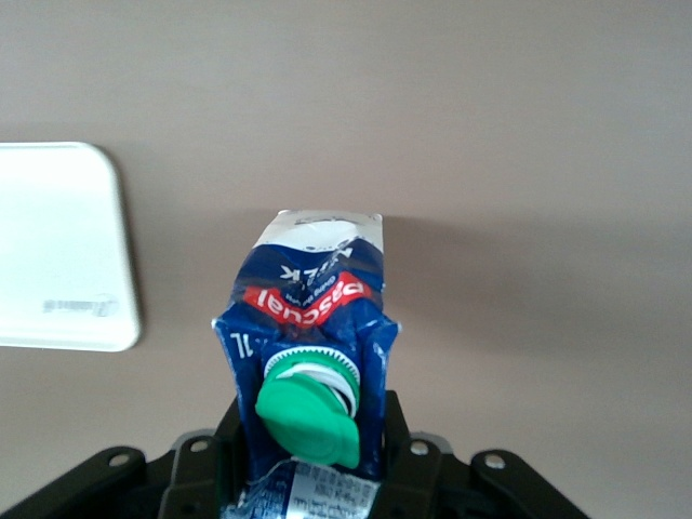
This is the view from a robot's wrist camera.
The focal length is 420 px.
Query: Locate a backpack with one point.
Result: There isn't a backpack in this view.
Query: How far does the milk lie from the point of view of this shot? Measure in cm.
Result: It's about 13.8 centimetres away.
